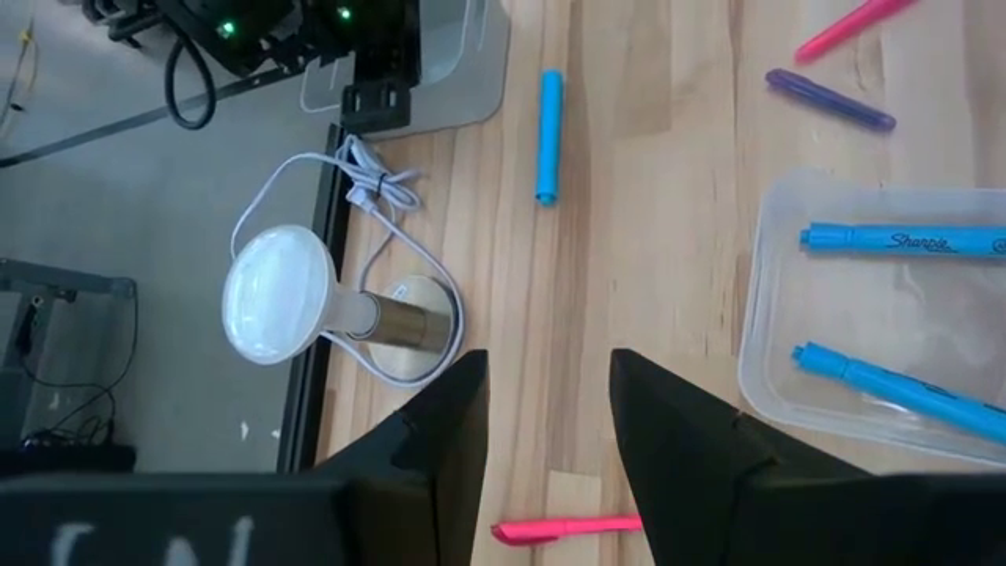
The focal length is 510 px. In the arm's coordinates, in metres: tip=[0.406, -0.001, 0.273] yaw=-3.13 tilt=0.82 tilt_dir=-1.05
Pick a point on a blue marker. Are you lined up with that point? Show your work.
Blue marker: pixel (980, 417)
Spot straight below the gripper: (717, 439)
Error right in the picture ~ 0.134 m
Error up in the picture ~ 0.006 m
Picture right, in the arm's axes = (cos(yaw), sin(yaw)) = (cos(-3.13), sin(-3.13)) = (-1.000, -0.012)
Picture up, in the arm's axes = (-sin(yaw), cos(yaw)) = (0.012, -1.000)
Move = error right * picture right + error up * picture up = 0.134 * (-1.000, -0.012) + 0.006 * (0.012, -1.000) = (-0.134, -0.008) m
Goal = tip + move = (0.406, -0.001) + (-0.134, -0.008) = (0.272, -0.009) m
Length of the move = sqrt((-0.134)**2 + (-0.008)**2) = 0.134 m
Lined up (within 0.02 m)? 0.134 >= 0.02, so no
